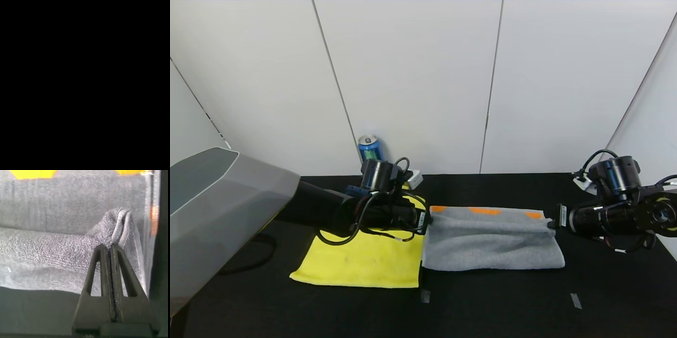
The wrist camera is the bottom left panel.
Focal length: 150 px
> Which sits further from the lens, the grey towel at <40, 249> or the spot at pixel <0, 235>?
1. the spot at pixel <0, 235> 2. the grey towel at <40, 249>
1. the spot at pixel <0, 235>
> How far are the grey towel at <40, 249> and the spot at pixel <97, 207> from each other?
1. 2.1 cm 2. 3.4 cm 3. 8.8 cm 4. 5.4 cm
3. 8.8 cm
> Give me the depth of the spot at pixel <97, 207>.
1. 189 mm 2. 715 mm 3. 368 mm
1. 189 mm
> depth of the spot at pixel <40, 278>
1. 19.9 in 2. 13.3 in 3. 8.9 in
3. 8.9 in
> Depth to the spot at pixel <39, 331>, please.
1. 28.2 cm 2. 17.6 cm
1. 28.2 cm
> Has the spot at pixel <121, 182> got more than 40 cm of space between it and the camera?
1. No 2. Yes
1. No
